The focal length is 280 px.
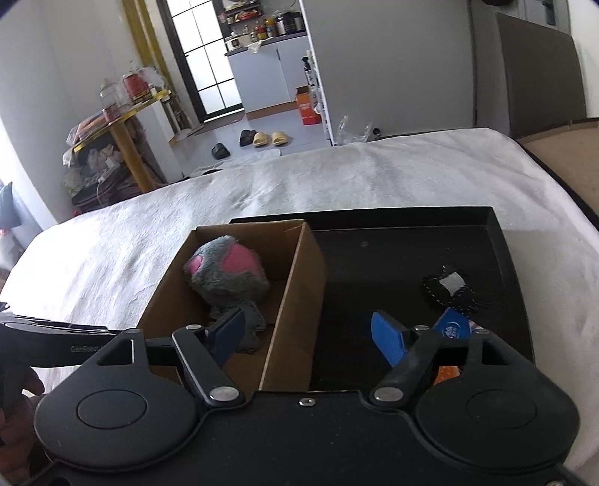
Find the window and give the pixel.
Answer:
(210, 63)

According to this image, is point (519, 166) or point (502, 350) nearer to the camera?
point (502, 350)

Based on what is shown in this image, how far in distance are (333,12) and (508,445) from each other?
4.893 feet

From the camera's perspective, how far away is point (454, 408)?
4.7cm

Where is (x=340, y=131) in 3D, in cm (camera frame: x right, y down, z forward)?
(16.7, -59.1, 134.3)

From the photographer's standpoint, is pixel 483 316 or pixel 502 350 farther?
pixel 483 316

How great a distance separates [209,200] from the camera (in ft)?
1.876

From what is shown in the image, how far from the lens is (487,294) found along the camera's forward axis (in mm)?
261

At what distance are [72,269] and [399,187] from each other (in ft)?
2.556

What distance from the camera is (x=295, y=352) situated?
0.211 meters

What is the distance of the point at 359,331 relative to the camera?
0.277 meters

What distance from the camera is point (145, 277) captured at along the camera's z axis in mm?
430

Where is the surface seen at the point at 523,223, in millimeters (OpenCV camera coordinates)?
(315, -34, 318)

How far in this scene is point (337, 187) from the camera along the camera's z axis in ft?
1.618

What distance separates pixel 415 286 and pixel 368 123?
1293mm

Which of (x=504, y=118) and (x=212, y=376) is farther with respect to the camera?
(x=504, y=118)

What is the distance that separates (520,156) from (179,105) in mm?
3062

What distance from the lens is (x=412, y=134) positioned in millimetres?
1411
